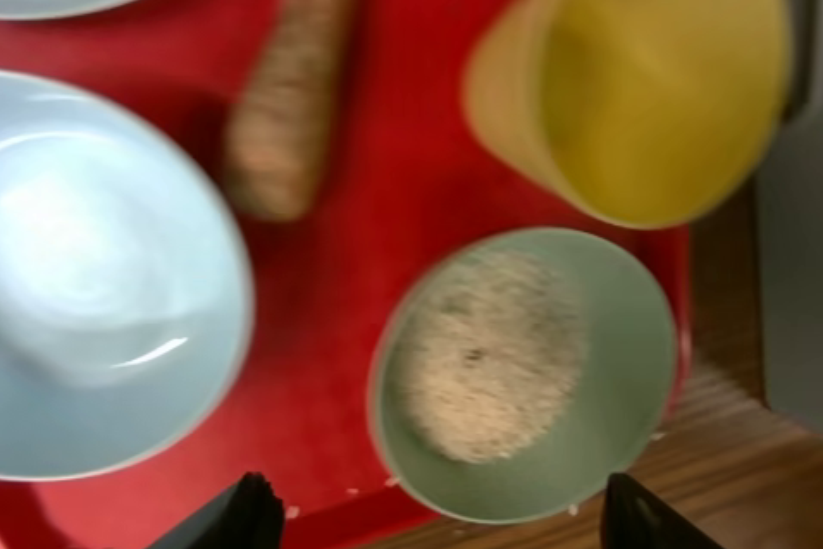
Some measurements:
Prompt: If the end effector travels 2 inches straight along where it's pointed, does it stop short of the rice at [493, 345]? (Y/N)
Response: Y.

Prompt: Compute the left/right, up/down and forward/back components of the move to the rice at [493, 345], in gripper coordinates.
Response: You'd move 2.2 centimeters right, 4.5 centimeters down and 13.1 centimeters forward.

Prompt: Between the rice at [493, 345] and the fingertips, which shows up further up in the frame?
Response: The rice at [493, 345] is further up in the frame.

